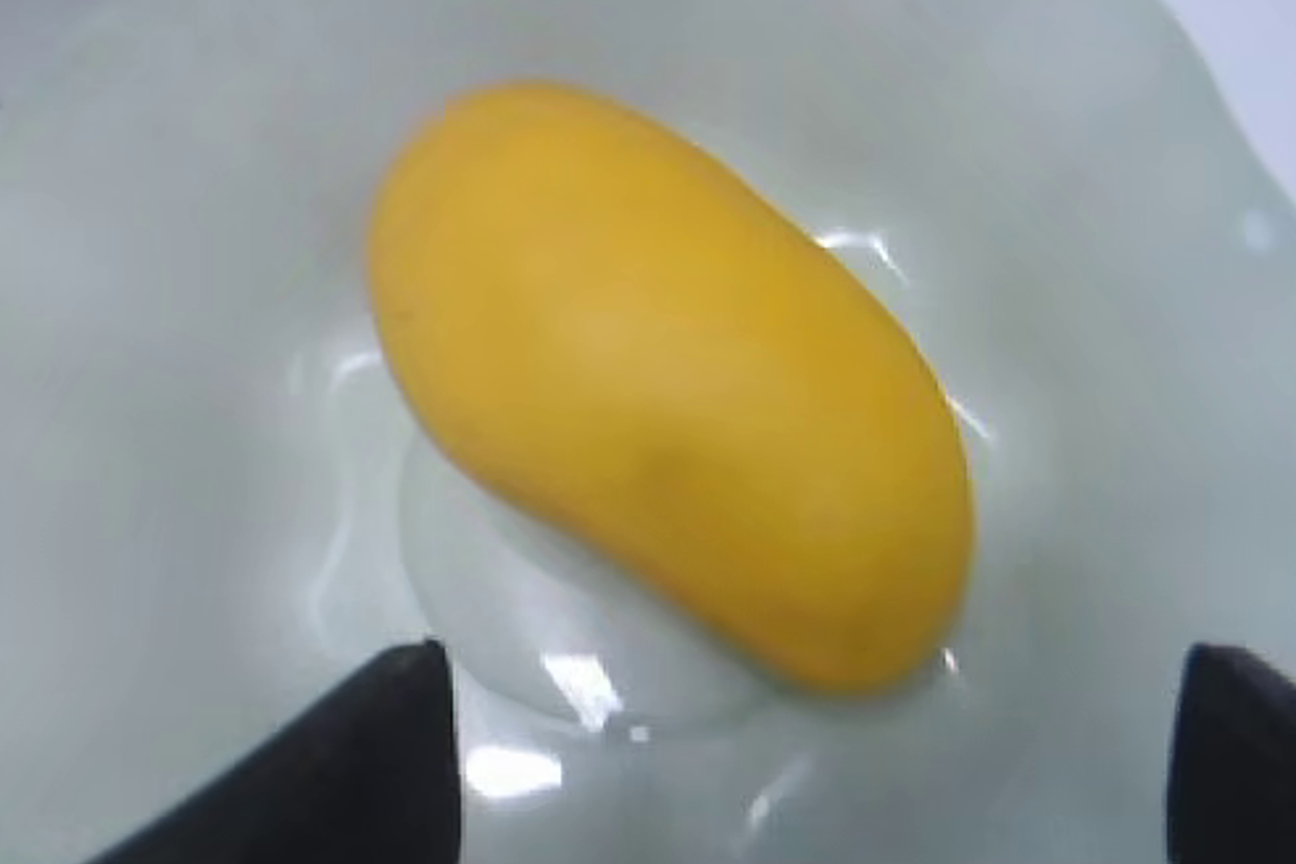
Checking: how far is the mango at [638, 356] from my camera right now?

about 7.2 in

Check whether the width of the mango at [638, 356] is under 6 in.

yes

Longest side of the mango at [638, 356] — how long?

about 4.1 in

